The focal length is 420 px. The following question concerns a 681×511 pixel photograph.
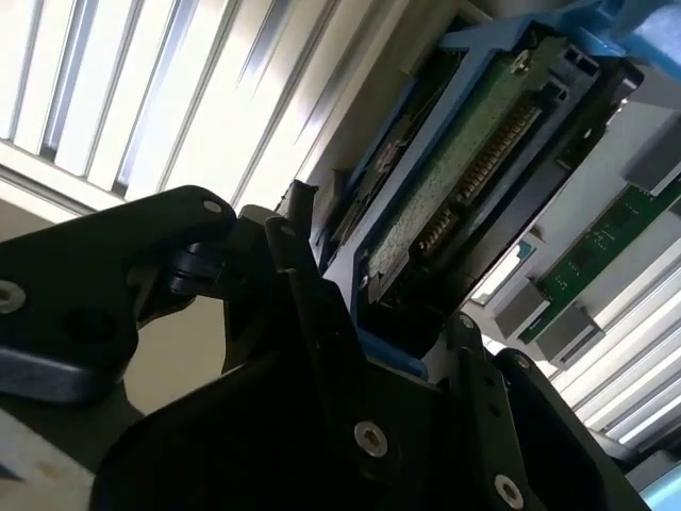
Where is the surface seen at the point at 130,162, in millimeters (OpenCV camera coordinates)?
(-116, -51, 234)

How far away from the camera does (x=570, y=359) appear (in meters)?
0.26

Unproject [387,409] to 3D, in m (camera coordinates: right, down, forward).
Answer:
(0.008, 0.027, 0.073)

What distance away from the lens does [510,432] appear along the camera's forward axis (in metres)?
0.08

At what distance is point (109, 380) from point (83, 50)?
208 millimetres

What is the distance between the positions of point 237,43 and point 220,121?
0.130 feet

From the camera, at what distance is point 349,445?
63 millimetres

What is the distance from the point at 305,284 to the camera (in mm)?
96

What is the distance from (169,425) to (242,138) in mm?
187

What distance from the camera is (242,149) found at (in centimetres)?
22.8

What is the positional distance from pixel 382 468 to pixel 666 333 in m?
0.31

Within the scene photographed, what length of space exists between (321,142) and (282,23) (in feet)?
0.19

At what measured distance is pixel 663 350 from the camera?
289 millimetres

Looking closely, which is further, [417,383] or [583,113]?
[417,383]

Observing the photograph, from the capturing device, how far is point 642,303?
0.27 meters

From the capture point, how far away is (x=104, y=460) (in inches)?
2.17

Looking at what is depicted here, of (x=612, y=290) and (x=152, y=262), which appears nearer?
(x=152, y=262)

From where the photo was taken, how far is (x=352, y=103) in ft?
0.69

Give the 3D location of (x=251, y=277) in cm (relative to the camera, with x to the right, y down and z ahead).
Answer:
(-2.2, 0.6, 10.7)

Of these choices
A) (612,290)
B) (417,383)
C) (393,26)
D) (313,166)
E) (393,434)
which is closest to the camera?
(393,434)

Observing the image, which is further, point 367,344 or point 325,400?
point 367,344

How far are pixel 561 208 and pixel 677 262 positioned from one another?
0.304 feet

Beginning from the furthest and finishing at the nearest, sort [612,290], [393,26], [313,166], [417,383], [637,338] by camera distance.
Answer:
[637,338] → [612,290] → [313,166] → [393,26] → [417,383]
